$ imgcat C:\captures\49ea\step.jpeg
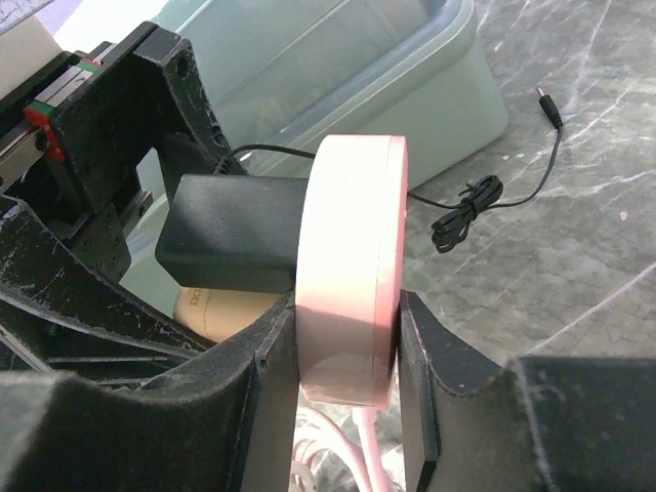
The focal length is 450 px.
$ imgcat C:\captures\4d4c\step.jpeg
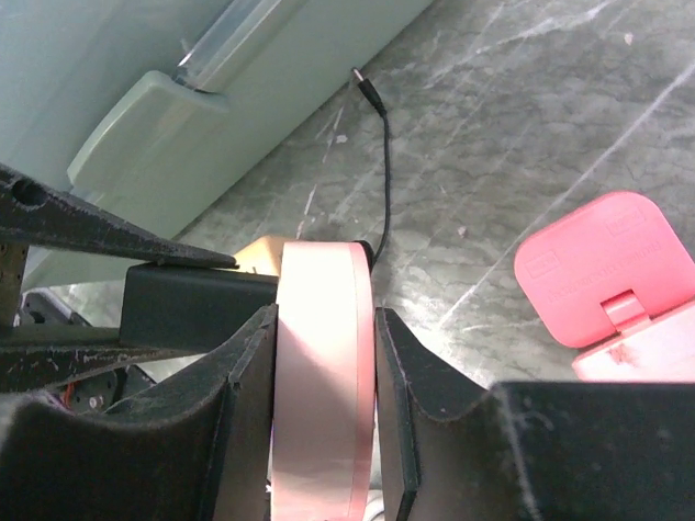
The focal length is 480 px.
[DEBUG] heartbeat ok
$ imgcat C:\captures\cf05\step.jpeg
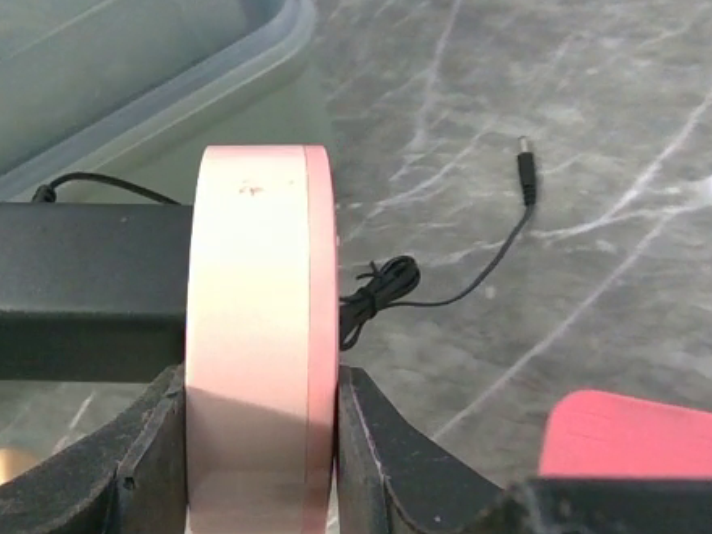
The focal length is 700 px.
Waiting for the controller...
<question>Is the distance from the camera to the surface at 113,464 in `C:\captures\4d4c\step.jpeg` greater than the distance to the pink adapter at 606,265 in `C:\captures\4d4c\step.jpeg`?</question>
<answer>no</answer>
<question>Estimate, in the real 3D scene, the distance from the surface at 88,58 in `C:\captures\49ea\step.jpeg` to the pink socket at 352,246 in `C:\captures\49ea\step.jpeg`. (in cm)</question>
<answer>12.0 centimeters</answer>
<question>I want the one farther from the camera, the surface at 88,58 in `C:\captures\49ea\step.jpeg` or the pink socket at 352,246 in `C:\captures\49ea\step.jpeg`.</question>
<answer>the surface at 88,58 in `C:\captures\49ea\step.jpeg`</answer>
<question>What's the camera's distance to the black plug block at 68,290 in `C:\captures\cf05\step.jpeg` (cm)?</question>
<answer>13.7 centimeters</answer>
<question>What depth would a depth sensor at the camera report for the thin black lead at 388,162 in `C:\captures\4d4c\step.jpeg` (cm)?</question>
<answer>31.3 centimeters</answer>
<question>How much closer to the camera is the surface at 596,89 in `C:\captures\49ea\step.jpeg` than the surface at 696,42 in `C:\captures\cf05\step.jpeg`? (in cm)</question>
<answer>7.9 centimeters</answer>
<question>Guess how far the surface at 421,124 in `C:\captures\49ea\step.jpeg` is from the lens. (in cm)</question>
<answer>28.5 centimeters</answer>
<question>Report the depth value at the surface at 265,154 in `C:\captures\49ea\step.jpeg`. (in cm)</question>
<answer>29.0 centimeters</answer>
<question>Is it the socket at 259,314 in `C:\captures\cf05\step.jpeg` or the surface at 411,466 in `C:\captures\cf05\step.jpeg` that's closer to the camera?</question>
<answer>the surface at 411,466 in `C:\captures\cf05\step.jpeg`</answer>
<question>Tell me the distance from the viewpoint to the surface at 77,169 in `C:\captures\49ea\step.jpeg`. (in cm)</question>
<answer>16.1 centimeters</answer>
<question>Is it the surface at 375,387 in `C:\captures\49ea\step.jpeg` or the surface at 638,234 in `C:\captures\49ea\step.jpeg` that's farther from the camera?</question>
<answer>the surface at 638,234 in `C:\captures\49ea\step.jpeg`</answer>
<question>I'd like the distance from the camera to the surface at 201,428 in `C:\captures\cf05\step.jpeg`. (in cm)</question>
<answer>12.6 centimeters</answer>
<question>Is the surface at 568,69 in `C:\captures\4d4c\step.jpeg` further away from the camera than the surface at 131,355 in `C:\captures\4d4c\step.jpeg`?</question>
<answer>yes</answer>
